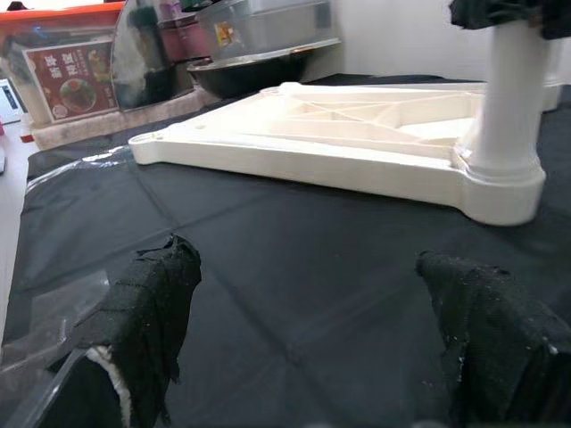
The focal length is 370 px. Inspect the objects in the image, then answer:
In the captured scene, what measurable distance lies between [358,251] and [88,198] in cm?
35.1

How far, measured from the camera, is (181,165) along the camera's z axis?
511 mm

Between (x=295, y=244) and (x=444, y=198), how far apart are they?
12.9 cm

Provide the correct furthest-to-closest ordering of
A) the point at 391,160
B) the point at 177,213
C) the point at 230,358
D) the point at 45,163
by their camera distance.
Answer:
the point at 45,163 > the point at 177,213 > the point at 391,160 > the point at 230,358

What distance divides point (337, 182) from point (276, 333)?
194mm

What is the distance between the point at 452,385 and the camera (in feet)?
0.26

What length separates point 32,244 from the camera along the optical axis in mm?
359

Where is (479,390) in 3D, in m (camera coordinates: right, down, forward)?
(0.039, 0.036, 0.074)

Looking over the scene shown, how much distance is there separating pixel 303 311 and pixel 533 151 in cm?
18.7

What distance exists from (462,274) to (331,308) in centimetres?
14.3

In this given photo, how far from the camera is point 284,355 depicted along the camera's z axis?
192 millimetres

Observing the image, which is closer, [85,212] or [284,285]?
[284,285]

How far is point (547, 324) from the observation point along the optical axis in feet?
0.21

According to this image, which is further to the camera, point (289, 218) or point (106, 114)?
point (106, 114)

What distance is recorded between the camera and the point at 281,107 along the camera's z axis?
636mm

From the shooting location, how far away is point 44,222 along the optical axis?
404 millimetres

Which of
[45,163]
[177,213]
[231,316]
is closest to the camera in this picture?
[231,316]

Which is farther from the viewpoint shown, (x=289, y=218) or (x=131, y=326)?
(x=289, y=218)

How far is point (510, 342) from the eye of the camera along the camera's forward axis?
6.7 centimetres

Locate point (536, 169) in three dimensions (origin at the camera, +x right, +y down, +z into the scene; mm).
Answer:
(169, -29, 249)

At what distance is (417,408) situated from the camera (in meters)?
0.15

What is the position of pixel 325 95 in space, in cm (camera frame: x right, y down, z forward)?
(5.9, -19.2, 60.2)

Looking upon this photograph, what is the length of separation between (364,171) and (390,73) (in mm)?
630
